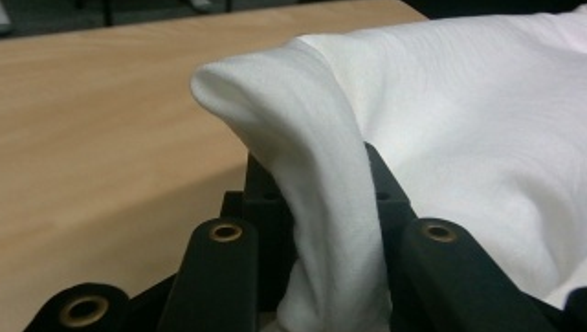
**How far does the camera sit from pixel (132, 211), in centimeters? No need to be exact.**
25 centimeters.

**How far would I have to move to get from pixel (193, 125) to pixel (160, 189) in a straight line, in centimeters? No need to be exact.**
7 centimeters.

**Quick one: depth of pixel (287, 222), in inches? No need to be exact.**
3 inches.

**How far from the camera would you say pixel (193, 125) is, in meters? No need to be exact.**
0.32 meters.

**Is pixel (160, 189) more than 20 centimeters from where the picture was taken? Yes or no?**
Yes.

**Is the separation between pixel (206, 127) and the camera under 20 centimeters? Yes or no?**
No.

